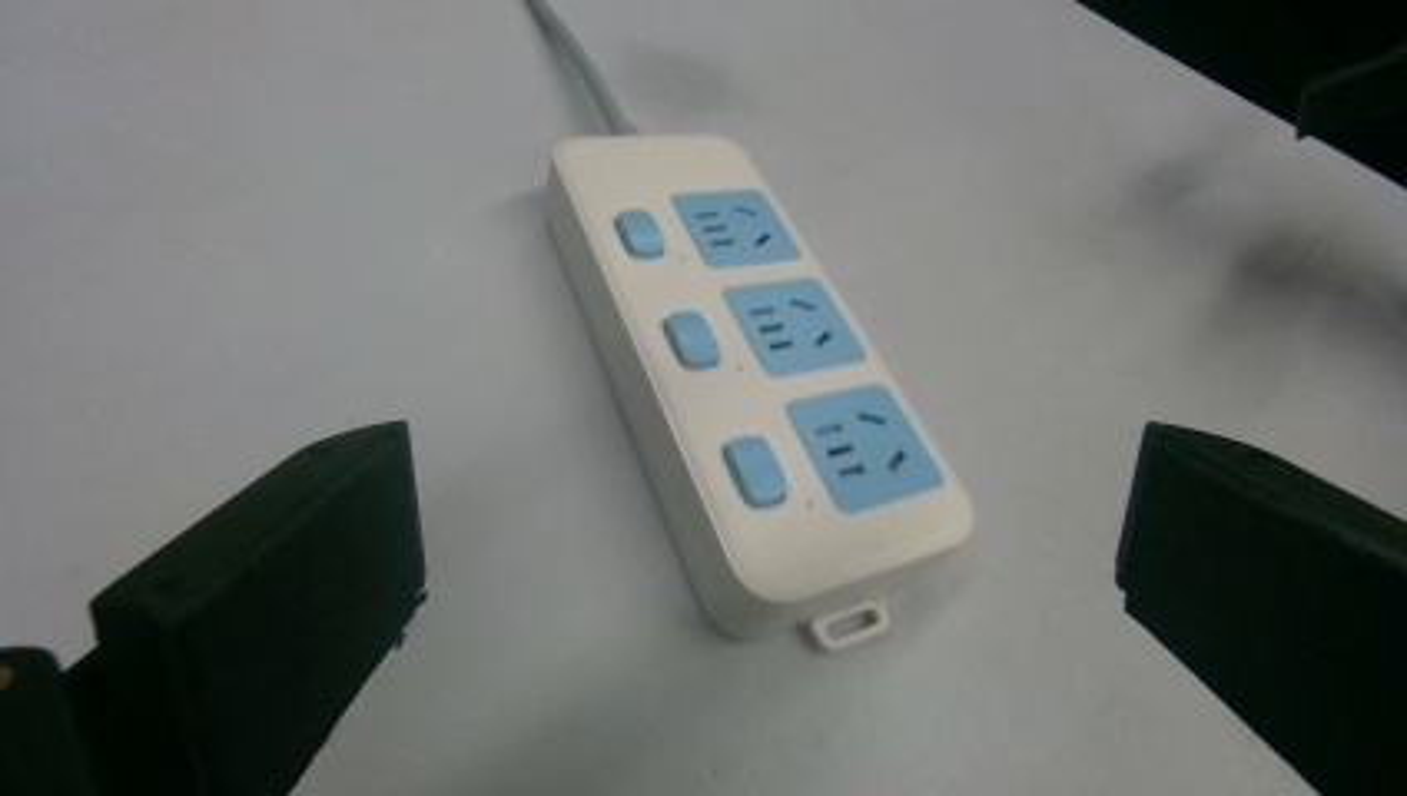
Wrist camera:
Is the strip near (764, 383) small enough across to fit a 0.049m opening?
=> no
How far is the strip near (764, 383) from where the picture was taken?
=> around 19cm
